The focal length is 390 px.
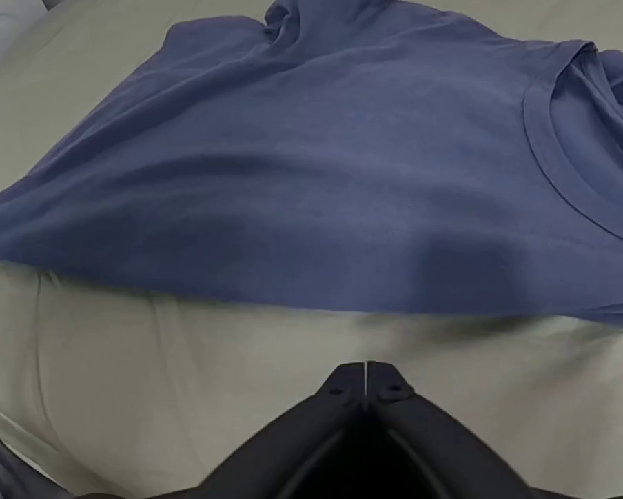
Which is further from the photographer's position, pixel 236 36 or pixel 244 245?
pixel 236 36

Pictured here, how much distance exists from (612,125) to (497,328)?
0.162m

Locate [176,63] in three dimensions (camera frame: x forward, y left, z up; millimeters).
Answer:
(373, 150, 192)

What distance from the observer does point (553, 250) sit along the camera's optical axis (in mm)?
182

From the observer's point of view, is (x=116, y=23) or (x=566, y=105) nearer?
(x=566, y=105)

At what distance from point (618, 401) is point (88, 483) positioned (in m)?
0.293

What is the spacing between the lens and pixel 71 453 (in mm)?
200

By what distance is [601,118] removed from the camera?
20.7 cm

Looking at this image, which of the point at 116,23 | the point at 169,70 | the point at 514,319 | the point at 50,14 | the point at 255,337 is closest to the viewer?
the point at 514,319

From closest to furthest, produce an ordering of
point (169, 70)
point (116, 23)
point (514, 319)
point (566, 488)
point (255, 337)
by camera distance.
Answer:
1. point (566, 488)
2. point (514, 319)
3. point (255, 337)
4. point (169, 70)
5. point (116, 23)

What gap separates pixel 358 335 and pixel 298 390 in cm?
4.2

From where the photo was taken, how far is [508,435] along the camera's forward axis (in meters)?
0.156

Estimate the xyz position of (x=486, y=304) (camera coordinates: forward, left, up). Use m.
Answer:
(0.185, -0.088, -0.030)

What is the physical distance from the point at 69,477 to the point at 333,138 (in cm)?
28.2

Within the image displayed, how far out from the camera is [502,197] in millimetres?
206

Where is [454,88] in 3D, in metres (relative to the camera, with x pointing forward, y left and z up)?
(0.250, -0.101, 0.115)

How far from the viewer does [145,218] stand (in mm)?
257

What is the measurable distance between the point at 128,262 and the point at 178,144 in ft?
0.316

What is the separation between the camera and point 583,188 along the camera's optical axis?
0.638ft

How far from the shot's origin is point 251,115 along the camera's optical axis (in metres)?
0.285

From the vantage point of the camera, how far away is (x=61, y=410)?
0.708 feet

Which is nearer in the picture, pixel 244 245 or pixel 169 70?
pixel 244 245

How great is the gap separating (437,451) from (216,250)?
0.625 feet
